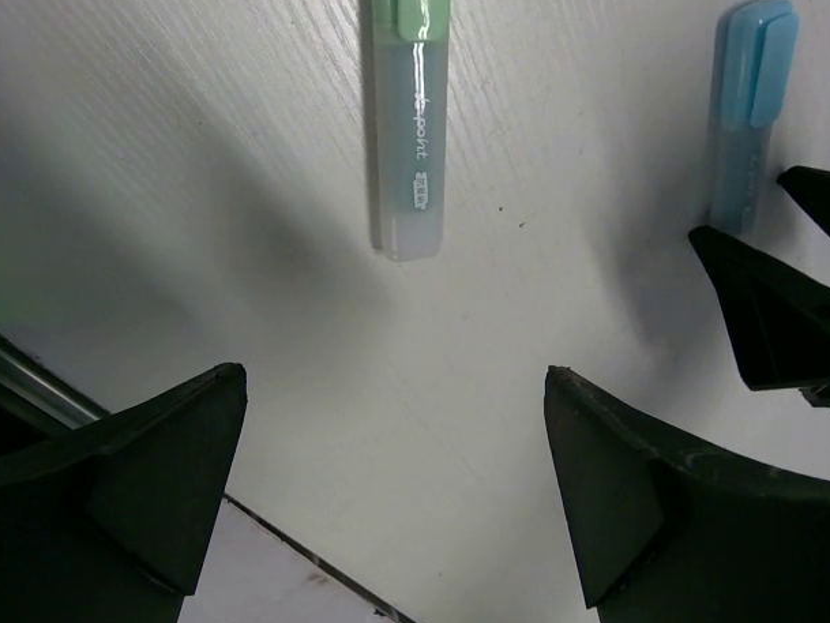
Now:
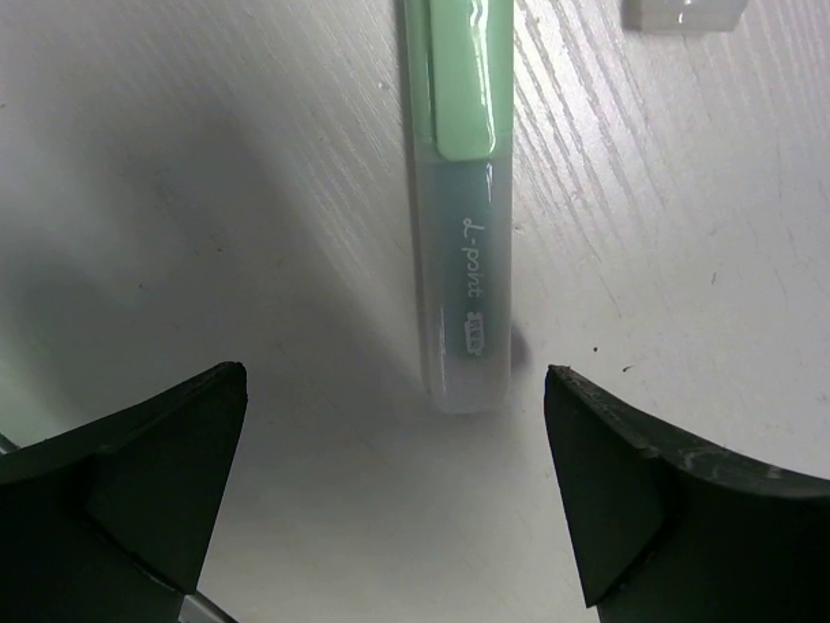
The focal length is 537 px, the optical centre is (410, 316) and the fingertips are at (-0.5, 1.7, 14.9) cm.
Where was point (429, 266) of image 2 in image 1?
[384, 134]
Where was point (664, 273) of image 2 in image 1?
[548, 144]
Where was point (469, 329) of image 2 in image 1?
[416, 186]
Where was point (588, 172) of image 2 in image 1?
[496, 61]
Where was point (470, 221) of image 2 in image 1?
[420, 95]
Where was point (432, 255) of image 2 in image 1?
[387, 123]
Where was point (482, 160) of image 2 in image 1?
[430, 43]
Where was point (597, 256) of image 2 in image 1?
[503, 131]
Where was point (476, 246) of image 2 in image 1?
[423, 115]
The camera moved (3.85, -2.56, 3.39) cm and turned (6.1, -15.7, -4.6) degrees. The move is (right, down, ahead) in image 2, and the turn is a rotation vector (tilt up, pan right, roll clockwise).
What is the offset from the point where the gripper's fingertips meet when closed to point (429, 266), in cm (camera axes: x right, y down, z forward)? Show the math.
Same point in image 1: (384, 134)
Lens distortion: small
With the camera's turn undone = (384, 134) rotated by (-6.1, 15.7, 4.6) degrees = (544, 196)
Parallax in x = 544 - 429 = 115 px
Pixels from centre = 544 - 410 = 134 px
Depth = (focal length * move right - pixels from centre * move ahead) / parallax = (537 * 3.85 - 134 * 3.39) / 115 = (2067.45 - 454.26) / 115 = 1613.19 / 115 = 14.0 cm
Right of the camera = (x - centre x) * depth / focal length = (429 - 410) * 14.0 / 537 = 0.5 cm
Down from the camera = (y - centre y) * depth / focal length = (266 - 316) * 14.0 / 537 = -1.3 cm
From the fingertips = (right, down, depth) - fingertips = (0.5, -1.3, 14.0) - (-0.5, 1.7, 14.9) = (1.0, -3.0, -0.9) cm
Would closing now pinch that exact spot? no
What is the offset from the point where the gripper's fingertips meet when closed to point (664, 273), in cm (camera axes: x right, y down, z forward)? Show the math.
Same point in image 1: (548, 144)
Lens distortion: small
With the camera's turn undone = (548, 144) rotated by (-6.1, 15.7, 4.6) degrees = (728, 208)
Parallax in y = 208 - 273 = -65 px
Pixels from centre = 208 - 316 = -108 px
Depth = (focal length * move down - pixels from centre * move ahead) / parallax = (537 * (-2.56) - (-108) * 3.39) / (-65) = (-1374.72 - (-366.12)) / (-65) = -1008.6 / (-65) = 15.5 cm
Right of the camera = (x - centre x) * depth / focal length = (664 - 410) * 15.5 / 537 = 7.3 cm
Down from the camera = (y - centre y) * depth / focal length = (273 - 316) * 15.5 / 537 = -1.2 cm
From the fingertips = (right, down, depth) - fingertips = (7.3, -1.2, 15.5) - (-0.5, 1.7, 14.9) = (7.8, -2.9, 0.6) cm
Would closing now pinch that exact spot? no
